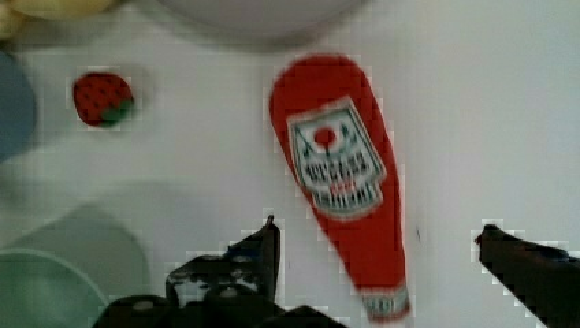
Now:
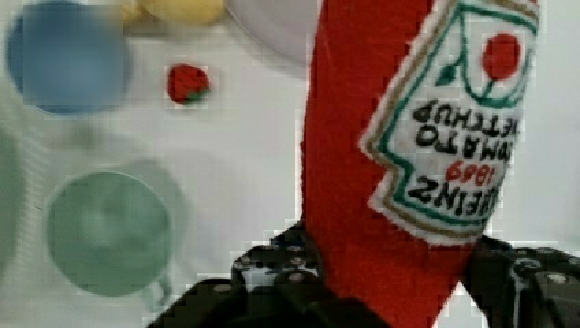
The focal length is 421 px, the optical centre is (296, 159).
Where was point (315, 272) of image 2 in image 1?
on the gripper
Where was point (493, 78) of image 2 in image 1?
moved
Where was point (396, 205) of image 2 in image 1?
moved
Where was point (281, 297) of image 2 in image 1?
on the gripper
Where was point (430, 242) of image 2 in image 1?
moved
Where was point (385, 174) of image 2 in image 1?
moved
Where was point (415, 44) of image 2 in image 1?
moved
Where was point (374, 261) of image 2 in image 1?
moved
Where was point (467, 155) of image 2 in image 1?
moved
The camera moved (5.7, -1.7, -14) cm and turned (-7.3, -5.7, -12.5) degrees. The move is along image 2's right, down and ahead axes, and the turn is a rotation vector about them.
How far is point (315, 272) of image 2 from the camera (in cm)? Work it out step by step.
Match in image 1: it moves with the camera, so can't triangulate
Estimated depth ≈ 11.5 cm
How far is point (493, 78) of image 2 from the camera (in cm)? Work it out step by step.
Match in image 1: it moved, so can't triangulate
Estimated depth ≈ 10.6 cm
